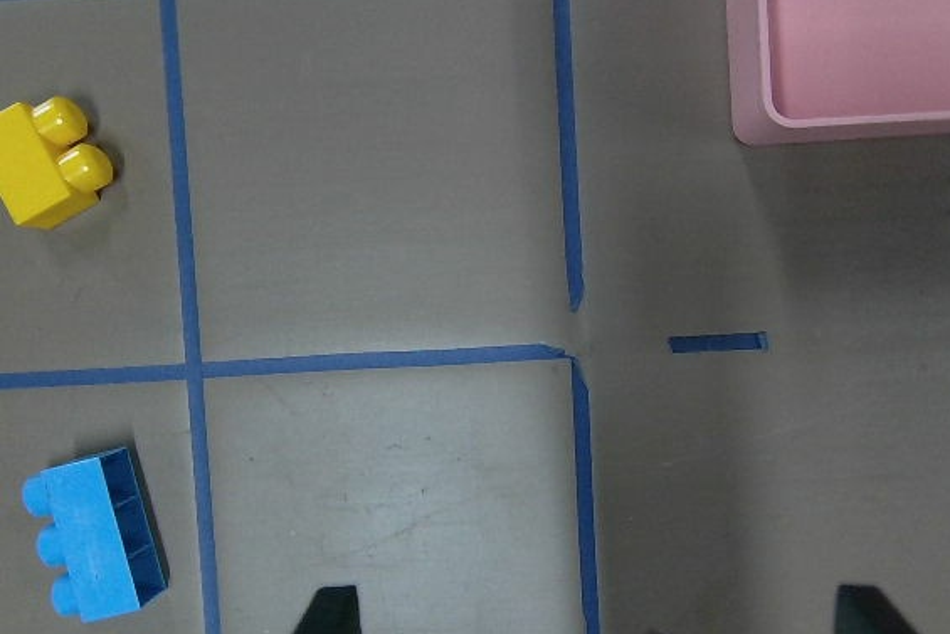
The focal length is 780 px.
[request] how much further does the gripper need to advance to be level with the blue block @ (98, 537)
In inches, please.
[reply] 11.3 in in the pointing direction.
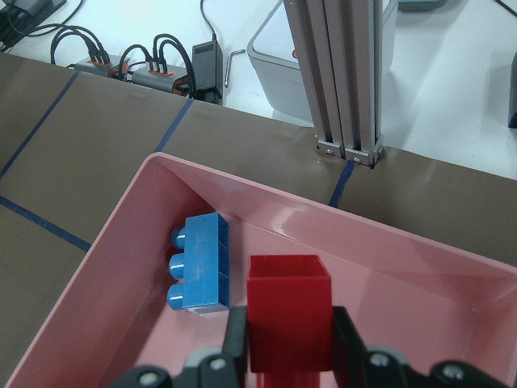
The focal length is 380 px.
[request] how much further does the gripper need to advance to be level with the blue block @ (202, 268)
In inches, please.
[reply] 8.1 in in the pointing direction.
